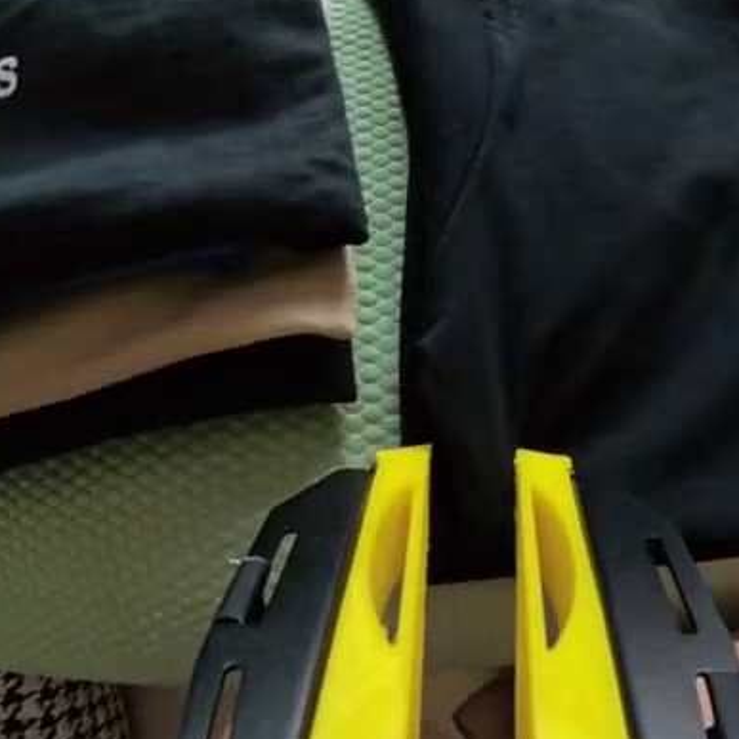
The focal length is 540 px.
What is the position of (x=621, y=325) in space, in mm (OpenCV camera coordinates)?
(106, -22, 214)

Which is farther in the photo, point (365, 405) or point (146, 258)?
point (365, 405)

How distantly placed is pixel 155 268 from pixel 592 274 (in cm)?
17.3

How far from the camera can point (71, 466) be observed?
0.716 ft

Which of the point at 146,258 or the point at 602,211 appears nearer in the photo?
the point at 146,258

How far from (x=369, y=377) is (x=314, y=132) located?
0.10m

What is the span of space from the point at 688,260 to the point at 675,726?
0.23 m

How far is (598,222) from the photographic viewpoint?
230 mm

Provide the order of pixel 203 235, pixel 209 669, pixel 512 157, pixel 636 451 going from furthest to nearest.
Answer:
pixel 512 157 → pixel 636 451 → pixel 203 235 → pixel 209 669

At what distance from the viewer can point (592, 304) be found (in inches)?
8.53

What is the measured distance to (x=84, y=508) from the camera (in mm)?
217

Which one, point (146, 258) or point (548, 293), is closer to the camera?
point (146, 258)

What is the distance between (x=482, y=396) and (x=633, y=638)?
0.460 feet

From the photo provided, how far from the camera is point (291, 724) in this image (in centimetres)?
6.3

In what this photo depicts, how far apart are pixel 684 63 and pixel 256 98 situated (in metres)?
0.27

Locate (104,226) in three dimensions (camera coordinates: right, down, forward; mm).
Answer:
(-80, -45, 154)

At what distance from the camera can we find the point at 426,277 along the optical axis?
0.22 m

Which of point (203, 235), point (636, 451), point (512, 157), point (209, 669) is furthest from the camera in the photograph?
point (512, 157)

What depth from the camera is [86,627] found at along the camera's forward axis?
22.5 cm

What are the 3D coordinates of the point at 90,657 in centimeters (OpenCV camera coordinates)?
(-15.1, 13.7, 23.3)

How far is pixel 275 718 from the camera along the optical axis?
64 mm

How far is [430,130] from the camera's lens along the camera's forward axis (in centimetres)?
24.0
